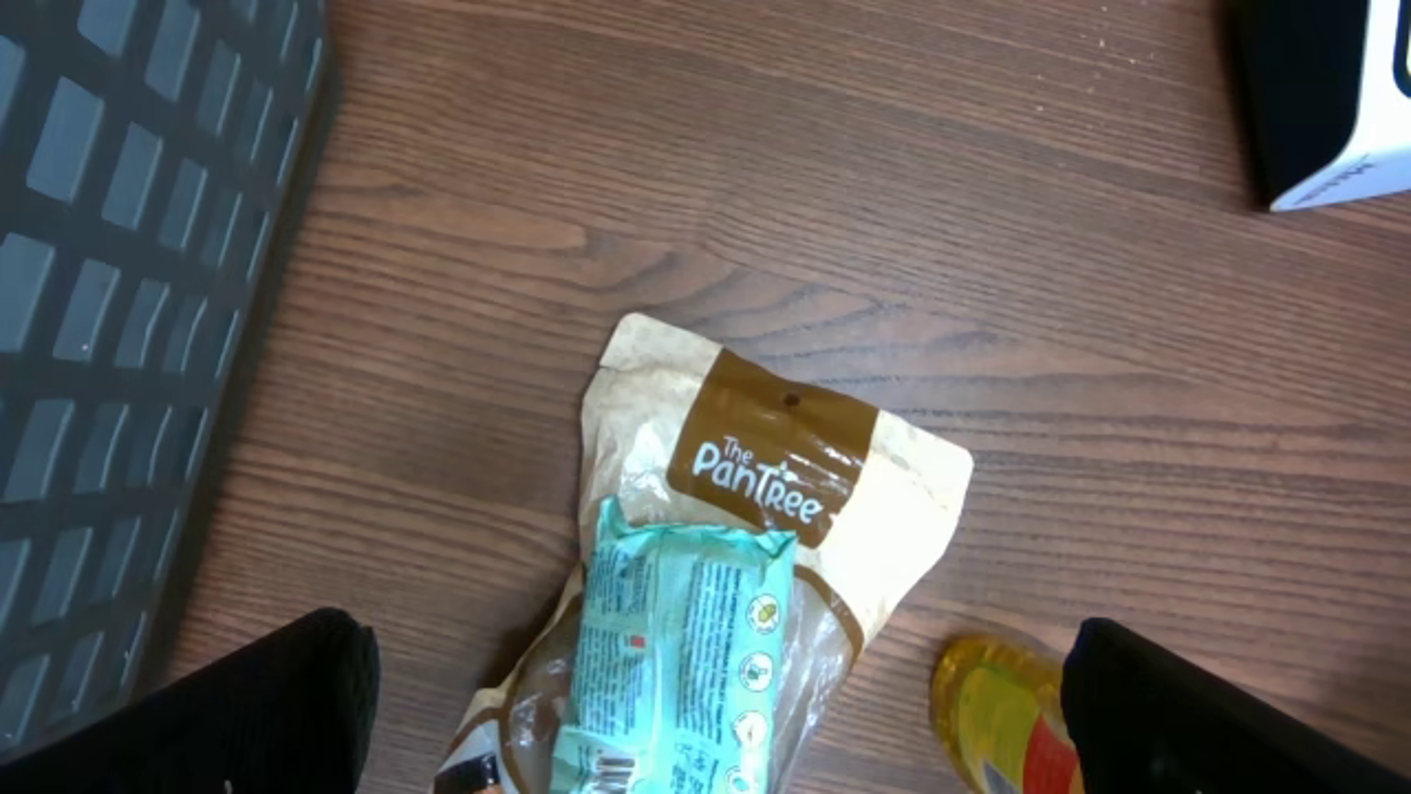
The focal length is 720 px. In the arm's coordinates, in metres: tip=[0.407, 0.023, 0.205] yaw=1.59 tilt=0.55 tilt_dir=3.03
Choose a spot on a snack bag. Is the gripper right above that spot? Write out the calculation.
Snack bag: at (722, 444)
Where the gripper would land: (670, 536)
Offset right in the picture ≈ 0.020 m
Offset up in the picture ≈ 0.034 m
Picture right, in the arm's axes = (cos(yaw), sin(yaw)) = (cos(1.59), sin(1.59)) = (-0.019, 1.000)
Picture up, in the arm's axes = (-sin(yaw), cos(yaw)) = (-1.000, -0.019)
Move = offset right × picture right + offset up × picture up = 0.020 × (-0.019, 1.000) + 0.034 × (-1.000, -0.019) = (-0.034, 0.019) m
Target = tip + move = (0.407, 0.023) + (-0.034, 0.019) = (0.373, 0.042) m
Length of the move = √((-0.034)² + 0.019²) = 0.039 m
Lined up (within 0.02 m)? 0.039 ≥ 0.02, so no
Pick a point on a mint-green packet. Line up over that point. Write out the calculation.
Mint-green packet: at (677, 673)
Where the gripper would land: (670, 536)
Offset right in the picture ≈ 0.003 m
Offset up in the picture ≈ -0.045 m
Picture right, in the arm's axes = (cos(yaw), sin(yaw)) = (cos(1.59), sin(1.59)) = (-0.019, 1.000)
Picture up, in the arm's axes = (-sin(yaw), cos(yaw)) = (-1.000, -0.019)
Move = offset right × picture right + offset up × picture up = 0.003 × (-0.019, 1.000) + (-0.045) × (-1.000, -0.019) = (0.045, 0.004) m
Target = tip + move = (0.407, 0.023) + (0.045, 0.004) = (0.452, 0.027) m
Length of the move = √(0.045² + 0.004²) = 0.045 m
Lined up before the move (within 0.02 m)? 0.045 ≥ 0.02, so no
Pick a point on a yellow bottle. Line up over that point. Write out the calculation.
Yellow bottle: at (997, 713)
Where the gripper would land: (670, 536)
Offset right in the picture ≈ 0.117 m
Offset up in the picture ≈ -0.062 m
Picture right, in the arm's axes = (cos(yaw), sin(yaw)) = (cos(1.59), sin(1.59)) = (-0.019, 1.000)
Picture up, in the arm's axes = (-sin(yaw), cos(yaw)) = (-1.000, -0.019)
Move = offset right × picture right + offset up × picture up = 0.117 × (-0.019, 1.000) + (-0.062) × (-1.000, -0.019) = (0.060, 0.118) m
Target = tip + move = (0.407, 0.023) + (0.060, 0.118) = (0.467, 0.141) m
Length of the move = √(0.060² + 0.118²) = 0.132 m
Lined up before the move (within 0.02 m)? 0.132 ≥ 0.02, so no
